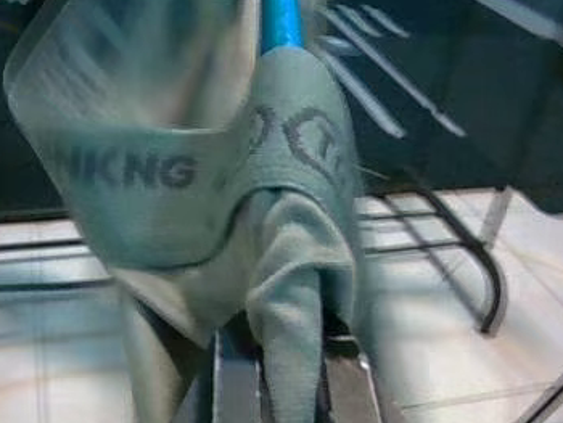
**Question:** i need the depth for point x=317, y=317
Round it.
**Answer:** The camera is 3 in from point x=317, y=317.

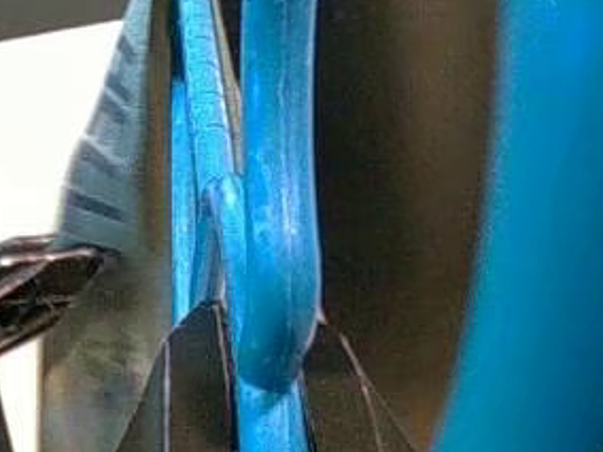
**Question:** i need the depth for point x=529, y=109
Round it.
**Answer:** The camera is 2 in from point x=529, y=109.

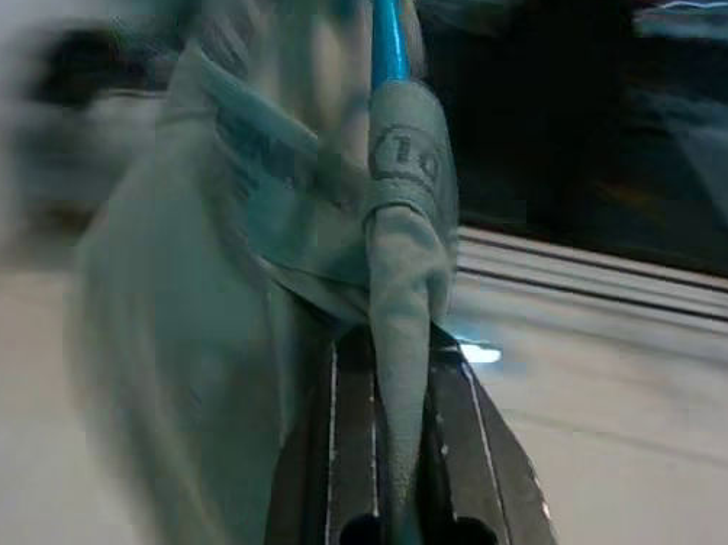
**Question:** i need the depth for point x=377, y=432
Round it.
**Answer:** The camera is 3 in from point x=377, y=432.

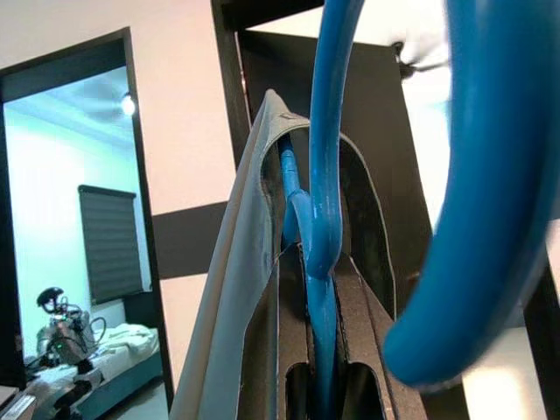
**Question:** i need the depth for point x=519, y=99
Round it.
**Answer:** The camera is 2 in from point x=519, y=99.

